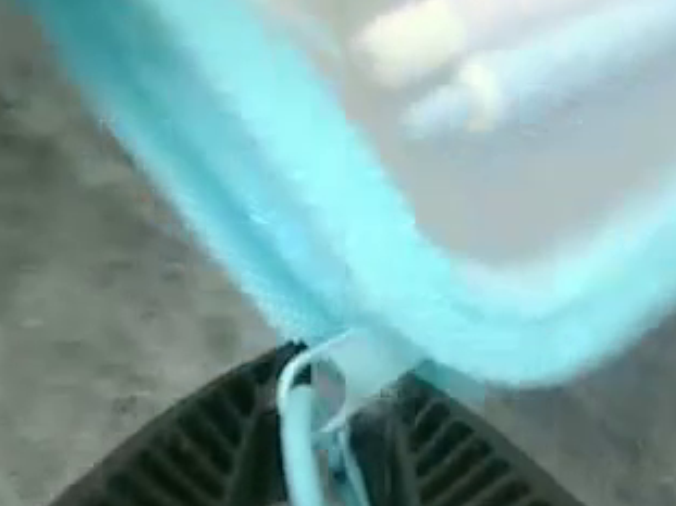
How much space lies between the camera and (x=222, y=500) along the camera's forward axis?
0.106 metres

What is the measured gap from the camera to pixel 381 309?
0.455 ft

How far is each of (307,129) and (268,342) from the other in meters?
0.103

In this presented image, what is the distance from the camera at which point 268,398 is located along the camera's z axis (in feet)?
0.406

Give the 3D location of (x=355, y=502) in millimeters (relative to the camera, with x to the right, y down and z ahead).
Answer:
(2, 31, 122)

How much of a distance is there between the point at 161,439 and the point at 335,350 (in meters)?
0.030

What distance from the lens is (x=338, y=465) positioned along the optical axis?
0.415ft

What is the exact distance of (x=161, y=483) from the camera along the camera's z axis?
0.106 metres

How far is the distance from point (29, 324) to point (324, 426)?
0.121 m

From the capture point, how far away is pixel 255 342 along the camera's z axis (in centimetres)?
23.3

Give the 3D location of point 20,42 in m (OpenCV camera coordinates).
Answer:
(-0.072, -0.048, 0.227)

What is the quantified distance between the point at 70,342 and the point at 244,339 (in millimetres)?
39

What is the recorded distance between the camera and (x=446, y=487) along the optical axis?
109 millimetres

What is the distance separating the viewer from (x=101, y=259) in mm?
229

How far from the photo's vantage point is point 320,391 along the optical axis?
0.431 ft

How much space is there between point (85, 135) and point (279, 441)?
128 millimetres

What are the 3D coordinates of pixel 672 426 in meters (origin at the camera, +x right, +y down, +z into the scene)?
(0.085, 0.044, 0.245)

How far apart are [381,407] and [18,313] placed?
0.126m
